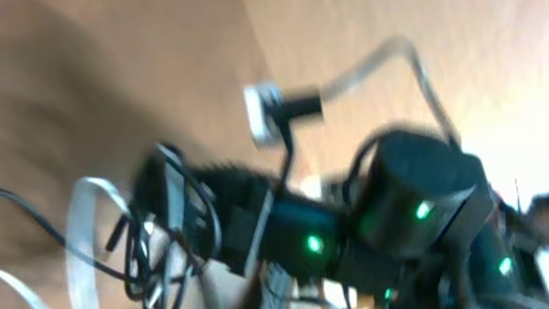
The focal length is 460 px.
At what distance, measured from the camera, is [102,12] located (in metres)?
0.464

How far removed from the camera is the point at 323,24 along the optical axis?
0.885 m

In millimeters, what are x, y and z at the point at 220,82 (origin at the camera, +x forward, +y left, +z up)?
(697, 84, 107)

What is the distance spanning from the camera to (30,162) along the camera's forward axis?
32.7cm

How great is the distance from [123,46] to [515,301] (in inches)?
16.41

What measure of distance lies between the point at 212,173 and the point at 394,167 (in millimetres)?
117

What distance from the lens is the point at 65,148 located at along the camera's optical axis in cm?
36.5

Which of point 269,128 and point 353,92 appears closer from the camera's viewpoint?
point 269,128

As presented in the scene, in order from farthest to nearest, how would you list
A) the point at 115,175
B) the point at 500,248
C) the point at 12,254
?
the point at 115,175, the point at 500,248, the point at 12,254

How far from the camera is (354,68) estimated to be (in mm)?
908

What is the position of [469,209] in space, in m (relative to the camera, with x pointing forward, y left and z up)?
(0.262, -0.106, -0.030)

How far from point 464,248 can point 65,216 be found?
0.931 feet

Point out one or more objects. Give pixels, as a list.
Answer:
- white cord (84, 295)

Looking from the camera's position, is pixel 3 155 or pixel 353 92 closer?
pixel 3 155

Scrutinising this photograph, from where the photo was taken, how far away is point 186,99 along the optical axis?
58.1 centimetres

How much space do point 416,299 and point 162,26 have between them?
1.429ft

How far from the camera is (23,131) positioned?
32.8 centimetres

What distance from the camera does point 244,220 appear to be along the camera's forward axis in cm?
29.3
